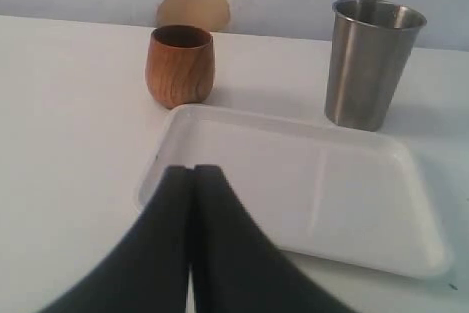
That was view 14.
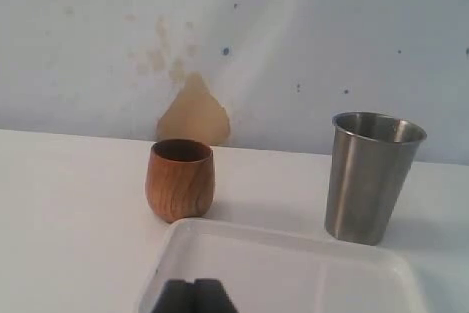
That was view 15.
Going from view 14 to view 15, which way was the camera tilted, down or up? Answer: Up
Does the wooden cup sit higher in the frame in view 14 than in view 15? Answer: Yes
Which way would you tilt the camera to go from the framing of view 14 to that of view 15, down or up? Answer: Up
